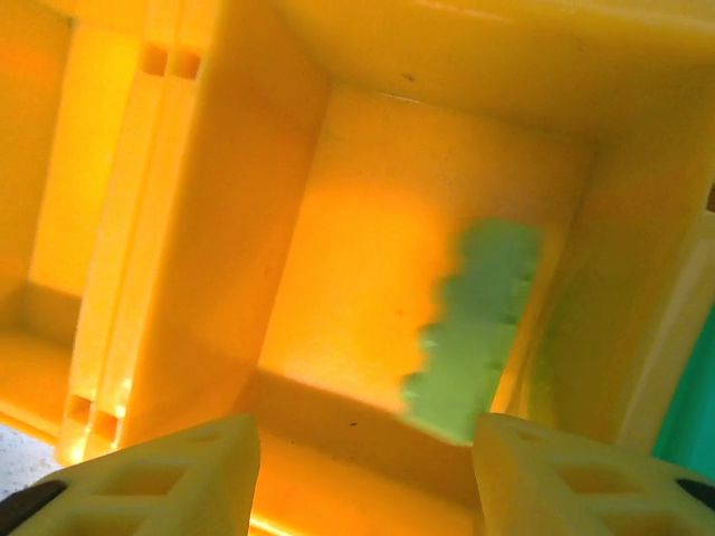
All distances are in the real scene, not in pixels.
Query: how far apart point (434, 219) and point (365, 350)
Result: 56mm
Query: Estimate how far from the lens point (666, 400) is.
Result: 82mm
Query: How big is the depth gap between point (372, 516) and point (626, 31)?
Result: 75mm
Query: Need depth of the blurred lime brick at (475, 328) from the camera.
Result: 158mm
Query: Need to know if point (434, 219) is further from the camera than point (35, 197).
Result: nope
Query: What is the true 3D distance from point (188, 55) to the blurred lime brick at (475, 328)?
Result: 122mm
